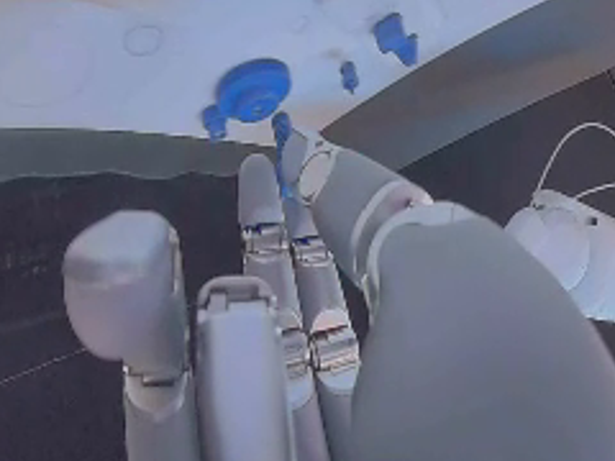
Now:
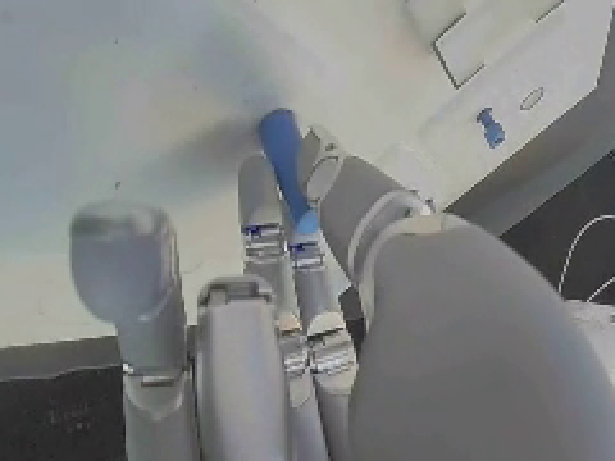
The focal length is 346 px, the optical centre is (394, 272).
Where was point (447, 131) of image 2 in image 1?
out of view
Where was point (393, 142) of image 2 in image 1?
out of view
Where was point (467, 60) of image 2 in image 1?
out of view
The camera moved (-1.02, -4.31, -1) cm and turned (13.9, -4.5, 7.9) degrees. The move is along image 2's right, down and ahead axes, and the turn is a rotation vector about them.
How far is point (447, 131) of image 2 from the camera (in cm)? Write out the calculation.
In image 1: out of view, so can't triangulate
Estimated depth ≈ 23.1 cm
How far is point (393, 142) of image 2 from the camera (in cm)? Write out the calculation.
In image 1: out of view, so can't triangulate
Estimated depth ≈ 20.9 cm
